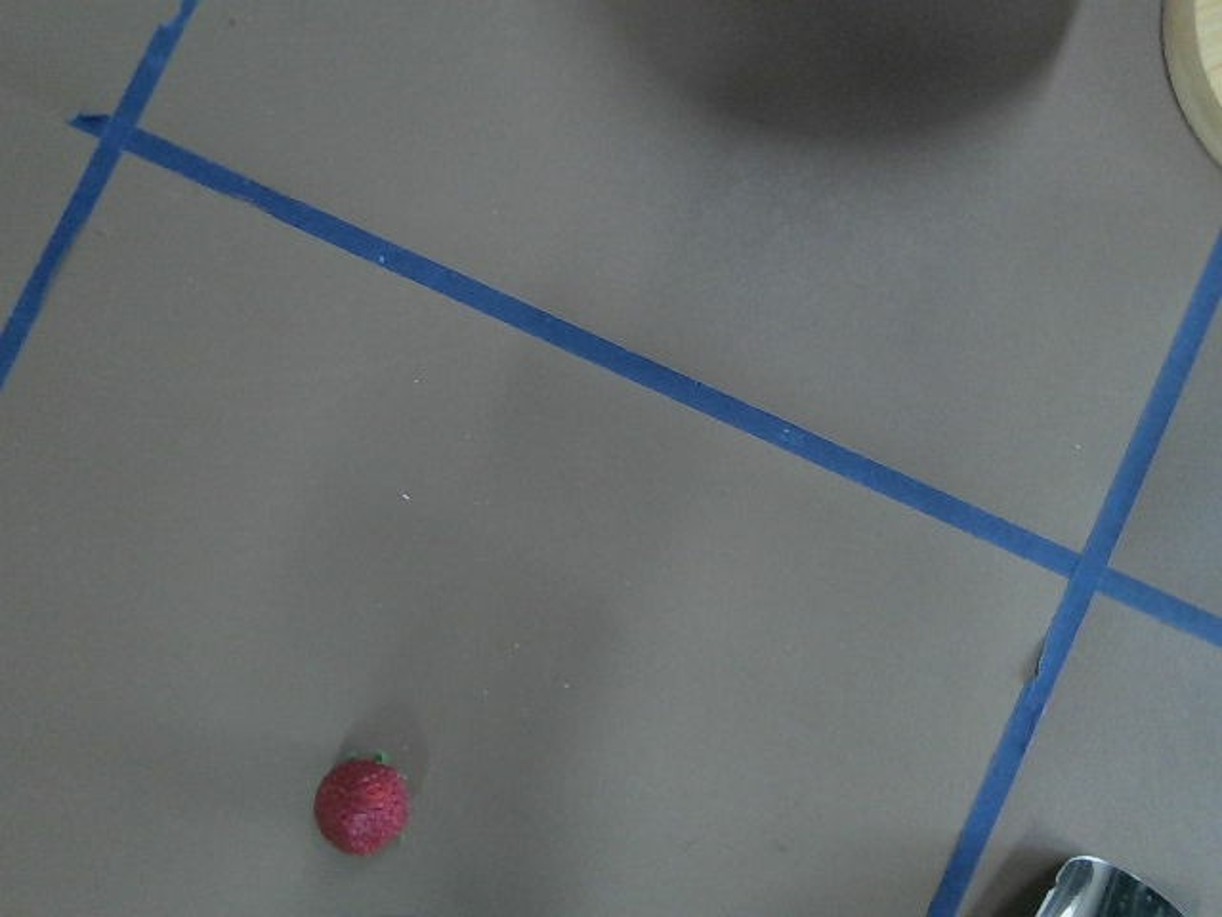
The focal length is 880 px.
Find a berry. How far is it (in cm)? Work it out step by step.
Position in the image: (359, 805)
Endpoints: (327, 774), (400, 833)
Span in pixels = √((400 − 327)² + (833 − 774)²) = 94 px
Physical span ≈ 3.2 cm
Distance from the camera = focal length × physical span ÷ span in pixels = 880 × 3.2 ÷ 94 = 30.0 cm
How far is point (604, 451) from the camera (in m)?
0.326
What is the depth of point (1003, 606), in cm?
32.3
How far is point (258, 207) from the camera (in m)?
0.329
